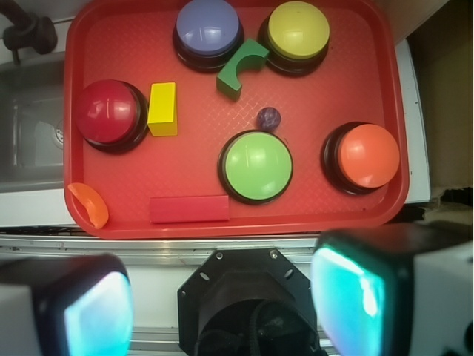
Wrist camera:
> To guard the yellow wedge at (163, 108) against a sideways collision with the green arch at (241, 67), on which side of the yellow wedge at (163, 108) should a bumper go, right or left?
right
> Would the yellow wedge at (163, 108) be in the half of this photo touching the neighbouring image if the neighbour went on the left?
yes
